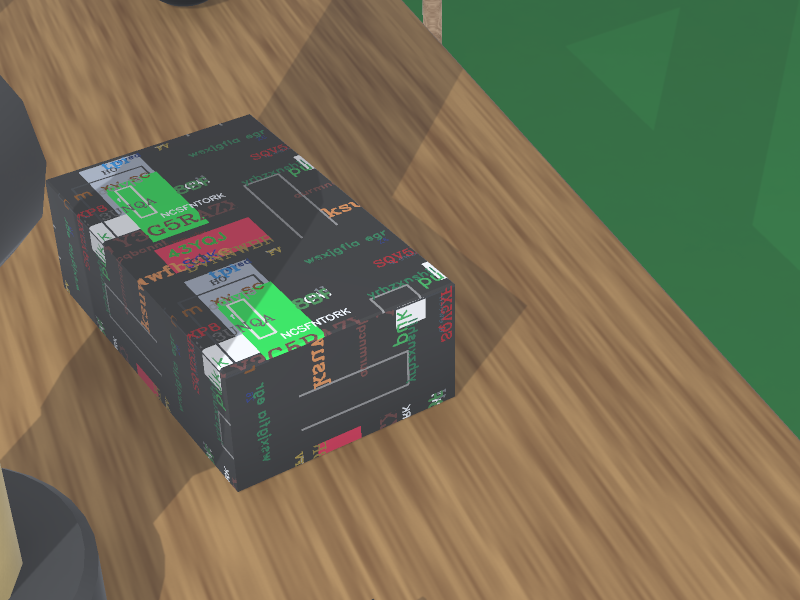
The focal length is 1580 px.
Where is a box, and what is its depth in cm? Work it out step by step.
Position in the image: (254, 296)
Edges: (142, 379), (353, 201)
Apparent size = √((353 − 142)² + (379 − 201)²) = 276 px
Real size ≈ 11.2 cm
Depth = focal length × real size ÷ apparent size = 1580 × 11.2 ÷ 276 = 64.1 cm
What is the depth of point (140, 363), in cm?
63.9
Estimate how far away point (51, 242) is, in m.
0.730
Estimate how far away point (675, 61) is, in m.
2.317
